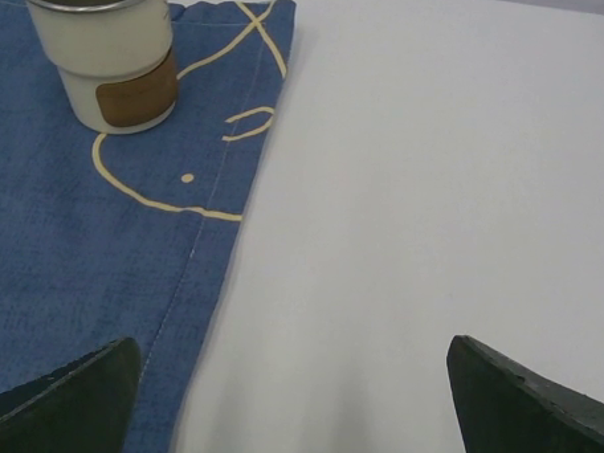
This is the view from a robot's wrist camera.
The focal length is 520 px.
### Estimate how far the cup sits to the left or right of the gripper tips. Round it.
Left: 10 cm

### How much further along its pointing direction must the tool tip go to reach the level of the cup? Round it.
18 cm

